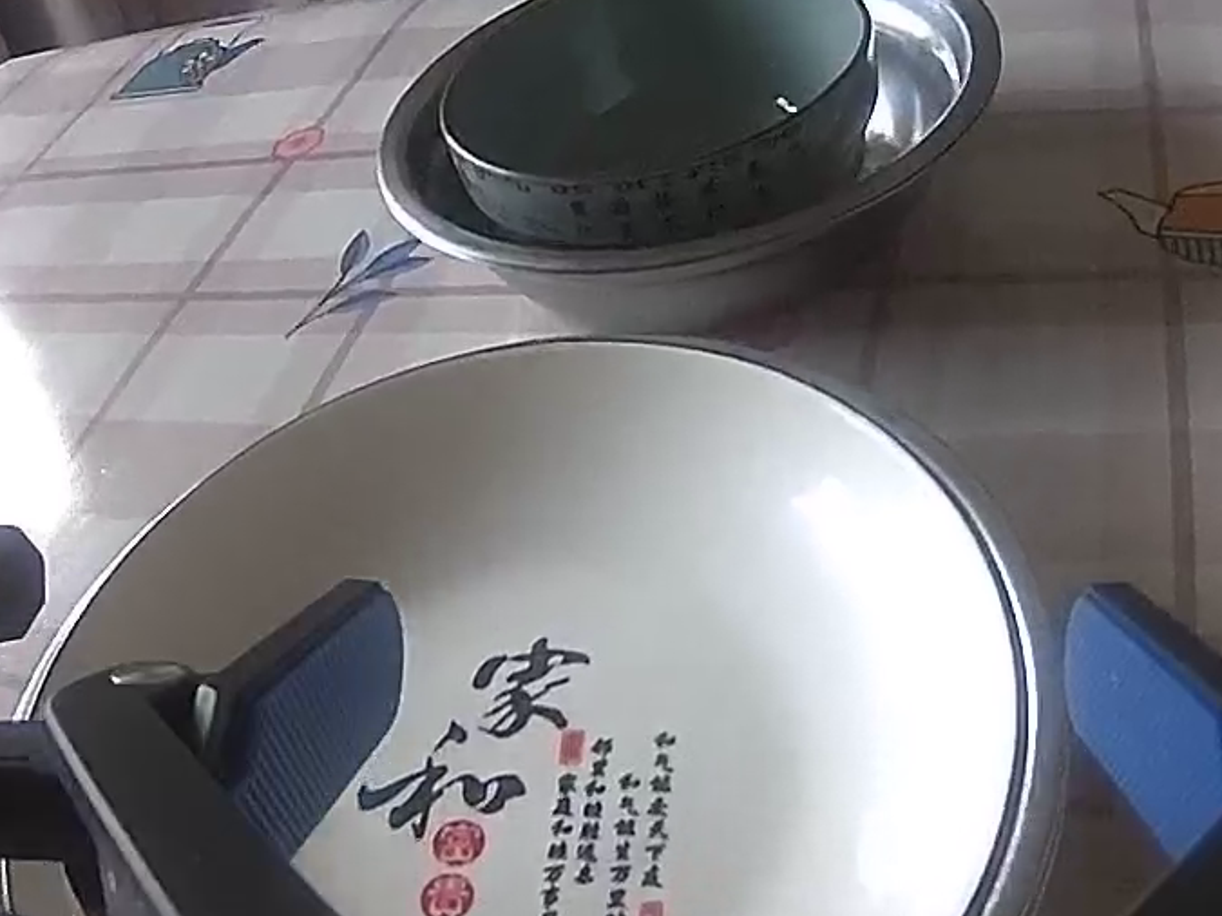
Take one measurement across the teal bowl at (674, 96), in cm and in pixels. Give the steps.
Physical size ≈ 11.3 cm
Opposite edges: (442, 130), (874, 69)
Size in pixels = √((874 − 442)² + (130 − 69)²) = 436 px
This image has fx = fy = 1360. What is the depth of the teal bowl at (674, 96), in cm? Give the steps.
Depth = focal length × physical size ÷ size in pixels = 1360 × 11.3 ÷ 436 = 35.2 cm
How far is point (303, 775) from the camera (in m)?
0.104
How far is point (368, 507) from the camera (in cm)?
27.9
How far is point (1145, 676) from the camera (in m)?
0.111
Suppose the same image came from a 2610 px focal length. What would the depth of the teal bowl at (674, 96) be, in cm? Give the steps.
Depth = focal length × physical size ÷ size in pixels = 2610 × 11.3 ÷ 436 = 67.6 cm
